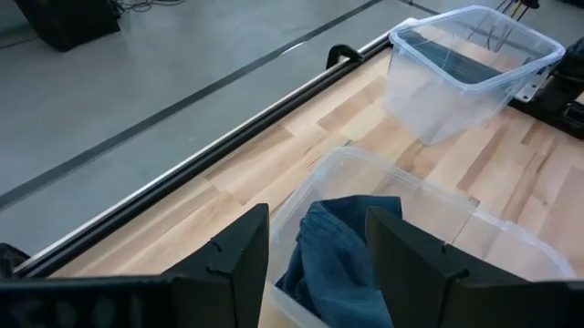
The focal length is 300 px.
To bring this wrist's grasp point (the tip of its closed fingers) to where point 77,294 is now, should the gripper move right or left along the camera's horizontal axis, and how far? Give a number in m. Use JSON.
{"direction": "left", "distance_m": 0.036}

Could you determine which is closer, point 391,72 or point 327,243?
point 327,243

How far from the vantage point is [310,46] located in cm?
225.8

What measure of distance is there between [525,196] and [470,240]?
5.63 inches

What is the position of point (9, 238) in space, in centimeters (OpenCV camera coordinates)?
(-125.3, 31.5, 128.7)

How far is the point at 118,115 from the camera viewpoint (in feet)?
5.828

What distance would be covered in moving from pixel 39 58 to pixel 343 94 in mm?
2472

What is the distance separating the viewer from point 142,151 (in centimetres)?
160.6

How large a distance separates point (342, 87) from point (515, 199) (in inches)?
14.85

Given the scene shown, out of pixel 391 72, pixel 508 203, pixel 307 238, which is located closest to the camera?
pixel 307 238

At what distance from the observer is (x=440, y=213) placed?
0.459 meters

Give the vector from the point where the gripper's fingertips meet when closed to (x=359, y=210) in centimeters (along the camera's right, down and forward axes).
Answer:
(6.2, 2.9, 21.6)

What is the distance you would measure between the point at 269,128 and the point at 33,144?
175.7cm

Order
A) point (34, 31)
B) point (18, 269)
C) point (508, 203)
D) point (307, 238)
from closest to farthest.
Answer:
point (307, 238)
point (18, 269)
point (508, 203)
point (34, 31)

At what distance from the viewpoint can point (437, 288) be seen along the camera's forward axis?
64 millimetres

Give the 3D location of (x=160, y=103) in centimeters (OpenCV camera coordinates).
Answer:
(-84.5, -39.8, 184.7)

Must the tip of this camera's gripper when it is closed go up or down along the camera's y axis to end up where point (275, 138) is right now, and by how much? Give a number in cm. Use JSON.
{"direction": "up", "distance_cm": 7.2}

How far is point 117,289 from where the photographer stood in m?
0.035

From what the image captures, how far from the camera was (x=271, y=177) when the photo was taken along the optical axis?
492 millimetres

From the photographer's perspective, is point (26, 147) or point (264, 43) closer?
point (26, 147)

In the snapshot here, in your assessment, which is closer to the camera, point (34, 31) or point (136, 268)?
point (136, 268)

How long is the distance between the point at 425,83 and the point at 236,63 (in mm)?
1839

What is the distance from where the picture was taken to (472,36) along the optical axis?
645 mm

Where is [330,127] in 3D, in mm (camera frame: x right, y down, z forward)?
(69, -76, 566)

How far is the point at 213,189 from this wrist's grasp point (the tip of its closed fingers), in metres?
0.390

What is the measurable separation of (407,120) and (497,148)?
17.1 centimetres

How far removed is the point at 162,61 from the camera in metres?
2.105
